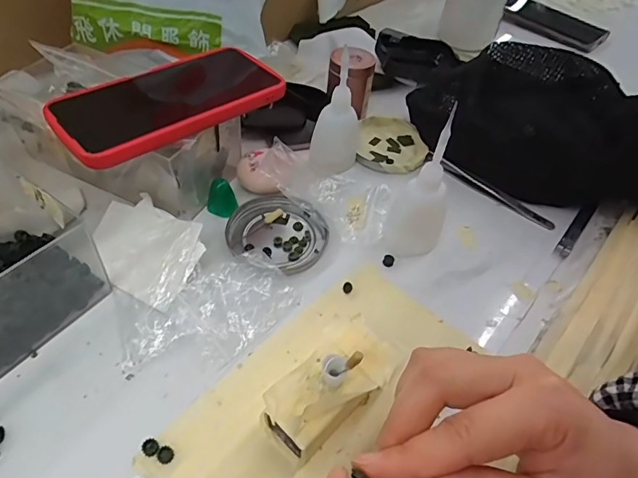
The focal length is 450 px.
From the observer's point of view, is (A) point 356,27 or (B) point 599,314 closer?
(B) point 599,314

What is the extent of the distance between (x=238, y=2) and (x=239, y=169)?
0.20 m

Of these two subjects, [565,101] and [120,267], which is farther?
[565,101]

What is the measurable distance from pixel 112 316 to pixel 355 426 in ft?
0.57

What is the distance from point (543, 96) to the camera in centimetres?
37.2

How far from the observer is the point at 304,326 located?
31.1 cm

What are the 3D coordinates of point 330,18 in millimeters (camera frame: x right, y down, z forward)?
(16, -289, 586)

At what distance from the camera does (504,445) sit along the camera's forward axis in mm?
172

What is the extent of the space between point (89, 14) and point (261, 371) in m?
0.38

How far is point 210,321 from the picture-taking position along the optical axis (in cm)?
29.6

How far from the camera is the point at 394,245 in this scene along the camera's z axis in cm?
35.7

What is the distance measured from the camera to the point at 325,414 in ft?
0.78

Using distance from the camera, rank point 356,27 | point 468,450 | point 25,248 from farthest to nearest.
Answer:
point 356,27, point 25,248, point 468,450

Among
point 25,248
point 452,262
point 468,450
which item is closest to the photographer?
point 468,450

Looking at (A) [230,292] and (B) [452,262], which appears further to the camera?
(B) [452,262]

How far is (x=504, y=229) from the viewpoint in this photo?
0.39 meters

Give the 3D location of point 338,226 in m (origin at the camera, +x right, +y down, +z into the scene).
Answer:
(0.016, -0.010, 0.370)

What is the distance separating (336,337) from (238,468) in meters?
0.09

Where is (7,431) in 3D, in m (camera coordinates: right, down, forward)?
(-0.175, 0.108, 0.251)

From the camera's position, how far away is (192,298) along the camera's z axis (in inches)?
11.82

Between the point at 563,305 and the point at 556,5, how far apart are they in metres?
0.62

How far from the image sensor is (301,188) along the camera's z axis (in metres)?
0.38

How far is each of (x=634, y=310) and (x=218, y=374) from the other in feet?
1.00
